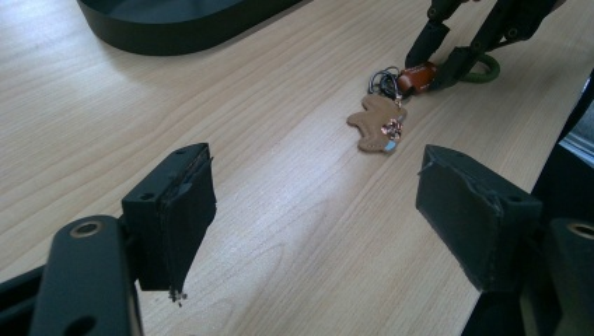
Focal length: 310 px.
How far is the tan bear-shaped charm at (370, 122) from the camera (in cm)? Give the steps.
Real size: about 4.0 cm
Edges: (350, 116), (400, 132)
Size in the image = sqrt((400 - 350)^2 + (132 - 116)^2) = 52 px
Depth = focal length * real size / size in the image = 310 * 4.0 / 52 = 23.8 cm
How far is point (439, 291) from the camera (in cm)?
16.9
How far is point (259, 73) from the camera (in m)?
0.25
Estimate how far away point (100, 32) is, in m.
0.25
